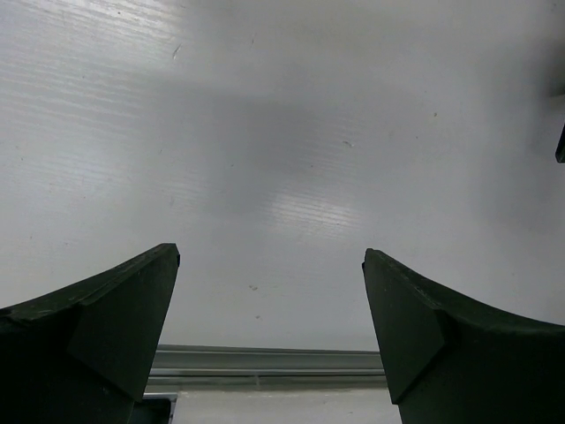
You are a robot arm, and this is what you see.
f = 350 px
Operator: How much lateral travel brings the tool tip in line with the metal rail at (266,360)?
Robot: Around 1.3 cm left.
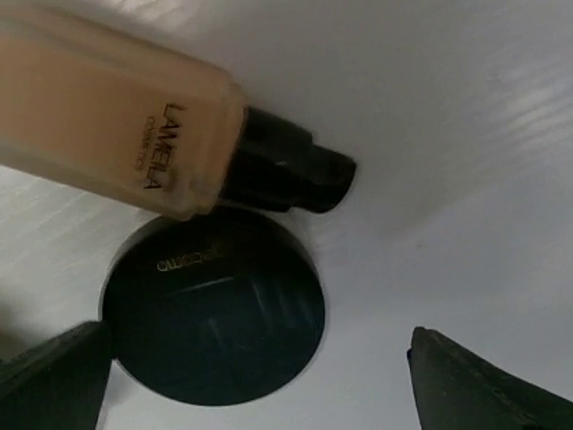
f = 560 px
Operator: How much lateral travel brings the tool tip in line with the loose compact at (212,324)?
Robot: Around 1.2 cm left.
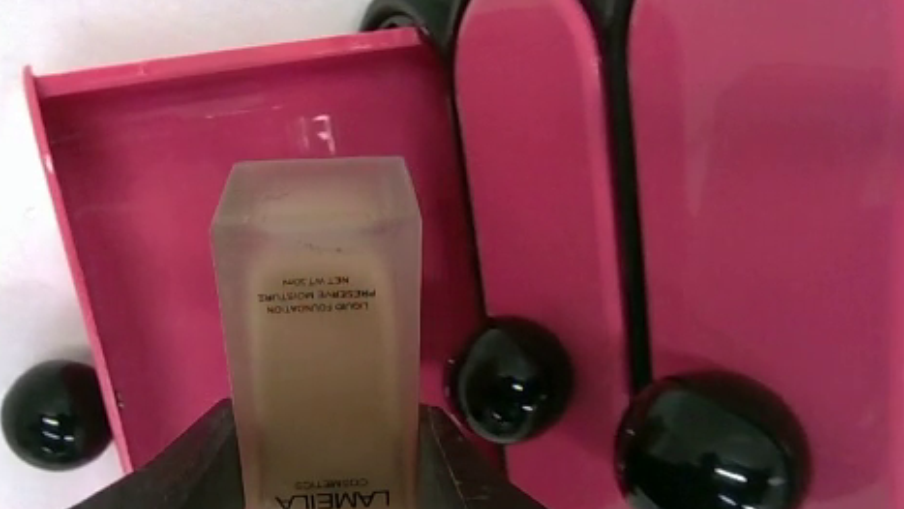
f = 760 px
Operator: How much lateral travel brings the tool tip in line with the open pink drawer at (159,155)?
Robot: Around 5.3 cm left.
